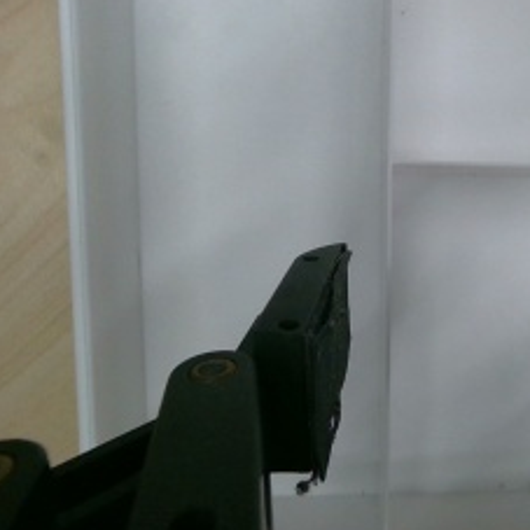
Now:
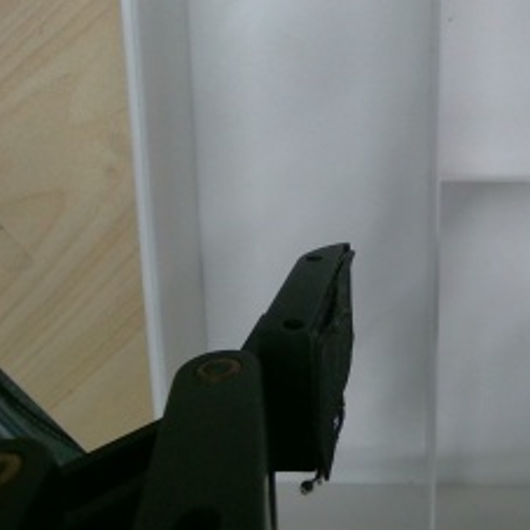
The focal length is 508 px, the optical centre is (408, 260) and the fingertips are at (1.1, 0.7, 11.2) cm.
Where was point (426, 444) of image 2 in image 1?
[379, 450]
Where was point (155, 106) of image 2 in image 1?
[92, 84]
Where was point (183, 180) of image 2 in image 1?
[122, 169]
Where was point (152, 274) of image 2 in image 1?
[83, 270]
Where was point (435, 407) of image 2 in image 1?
[388, 410]
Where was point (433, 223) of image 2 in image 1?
[385, 213]
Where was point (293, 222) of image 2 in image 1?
[240, 217]
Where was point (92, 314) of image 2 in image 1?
[13, 315]
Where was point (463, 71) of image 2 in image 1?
[415, 60]
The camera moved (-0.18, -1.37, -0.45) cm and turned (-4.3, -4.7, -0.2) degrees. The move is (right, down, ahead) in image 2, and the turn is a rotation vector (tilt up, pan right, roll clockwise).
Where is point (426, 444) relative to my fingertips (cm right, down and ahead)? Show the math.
In image 1: (379, 450)
Lens distortion: small
Without the rotation = (379, 450) rotated by (4.3, 4.7, 0.2) degrees = (420, 407)
Shift in y = 407 - 444 = -37 px
Pixels from centre = 407 - 260 = 147 px
Depth = (focal length * move down - pixels from centre * move ahead) / shift = (508 * (-1.37) - 147 * (-0.45)) / (-37) = (-695.96 - (-66.15)) / (-37) = -629.81 / (-37) = 17.0 cm
Right of the camera = (x - centre x) * depth / focal length = (426 - 408) * 17.0 / 508 = 0.6 cm
Down from the camera = (y - centre y) * depth / focal length = (444 - 260) * 17.0 / 508 = 6.2 cm
From the fingertips = (right, down, depth) - fingertips = (0.6, 6.2, 17.0) - (1.1, 0.7, 11.2) = (-0.5, 5.5, 5.8) cm
If I closed now, would that point be between the fingertips? no
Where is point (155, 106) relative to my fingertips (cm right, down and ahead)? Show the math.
In image 1: (92, 84)
Lens distortion: small
Without the rotation = (92, 84) rotated by (4.3, 4.7, 0.2) degrees = (140, 48)
Shift in y = 48 - 106 = -58 px
Pixels from centre = 48 - 260 = -212 px
Depth = (focal length * move down - pixels from centre * move ahead) / shift = (508 * (-1.37) - (-212) * (-0.45)) / (-58) = (-695.96 - 95.4) / (-58) = -791.36 / (-58) = 13.6 cm
Right of the camera = (x - centre x) * depth / focal length = (155 - 408) * 13.6 / 508 = -6.8 cm
Down from the camera = (y - centre y) * depth / focal length = (106 - 260) * 13.6 / 508 = -4.1 cm
From the fingertips = (right, down, depth) - fingertips = (-6.8, -4.1, 13.6) - (1.1, 0.7, 11.2) = (-7.9, -4.8, 2.4) cm
If I closed now, would that point be between the fingertips? no
